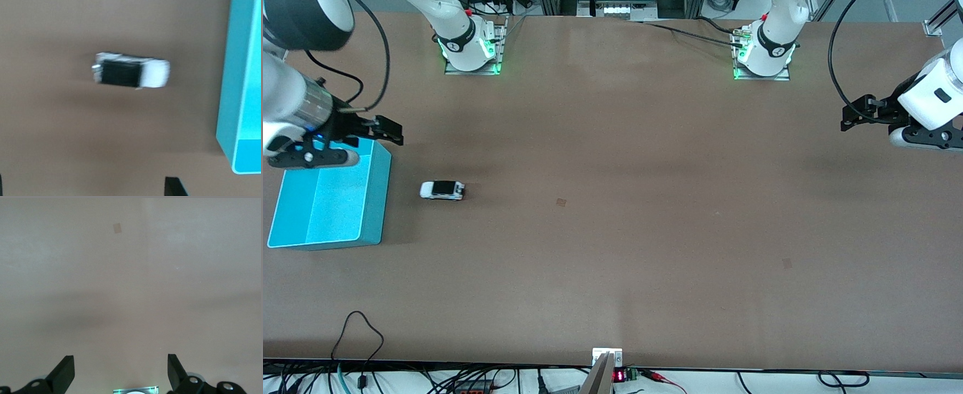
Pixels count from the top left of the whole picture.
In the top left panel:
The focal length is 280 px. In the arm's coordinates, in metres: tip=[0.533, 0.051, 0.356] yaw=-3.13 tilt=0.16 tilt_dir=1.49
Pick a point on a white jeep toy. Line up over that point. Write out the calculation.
White jeep toy: at (131, 71)
Going straight down, the gripper lands at: (98, 68)
Offset right in the image ≈ 0.053 m
Offset up in the image ≈ -0.004 m
Image right, in the arm's axes = (cos(yaw), sin(yaw)) = (cos(-3.13), sin(-3.13)) = (-1.000, -0.012)
Image up, in the arm's axes = (-sin(yaw), cos(yaw)) = (0.012, -1.000)
Move = offset right × image right + offset up × image up = 0.053 × (-1.000, -0.012) + (-0.004) × (0.012, -1.000) = (-0.053, 0.003) m
New position = tip + move = (0.533, 0.051) + (-0.053, 0.003) = (0.480, 0.054) m
Distance to move = √((-0.053)² + 0.003²) = 0.053 m
Already lined up (within 0.02 m)? 0.053 ≥ 0.02, so no
